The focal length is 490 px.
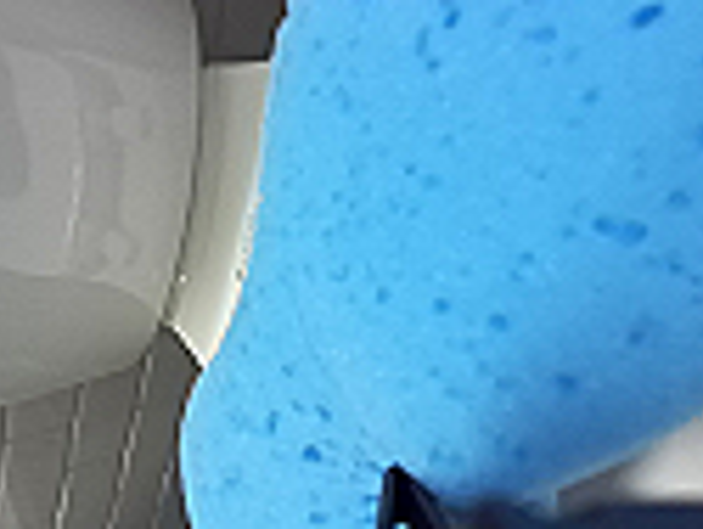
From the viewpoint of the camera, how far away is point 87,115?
0.983 feet

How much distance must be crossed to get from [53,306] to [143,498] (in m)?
0.566

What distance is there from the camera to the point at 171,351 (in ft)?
2.181

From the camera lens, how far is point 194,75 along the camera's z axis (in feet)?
1.104

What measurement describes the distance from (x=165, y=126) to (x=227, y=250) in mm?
94

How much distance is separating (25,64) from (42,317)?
16.3cm

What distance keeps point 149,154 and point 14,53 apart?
0.091m

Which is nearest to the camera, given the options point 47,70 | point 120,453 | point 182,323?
point 47,70

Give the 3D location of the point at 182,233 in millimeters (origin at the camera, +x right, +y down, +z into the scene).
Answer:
(-126, -23, 364)

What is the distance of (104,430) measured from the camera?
0.644m

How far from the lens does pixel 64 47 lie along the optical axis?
285 mm

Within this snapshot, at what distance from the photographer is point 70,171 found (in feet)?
0.994

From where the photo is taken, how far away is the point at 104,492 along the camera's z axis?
698mm

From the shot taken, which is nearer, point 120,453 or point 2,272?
point 2,272

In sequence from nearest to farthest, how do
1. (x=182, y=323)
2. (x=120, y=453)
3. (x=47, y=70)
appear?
(x=47, y=70)
(x=182, y=323)
(x=120, y=453)

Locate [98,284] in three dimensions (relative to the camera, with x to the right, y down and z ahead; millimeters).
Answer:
(-179, 14, 341)

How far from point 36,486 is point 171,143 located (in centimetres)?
53.8

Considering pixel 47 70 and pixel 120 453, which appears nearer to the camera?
pixel 47 70

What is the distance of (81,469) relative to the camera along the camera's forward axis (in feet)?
2.128

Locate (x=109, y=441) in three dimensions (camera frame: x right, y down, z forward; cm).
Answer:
(-33.2, 24.4, 65.9)

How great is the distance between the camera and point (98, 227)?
0.325 meters

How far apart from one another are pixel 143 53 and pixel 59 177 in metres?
0.096
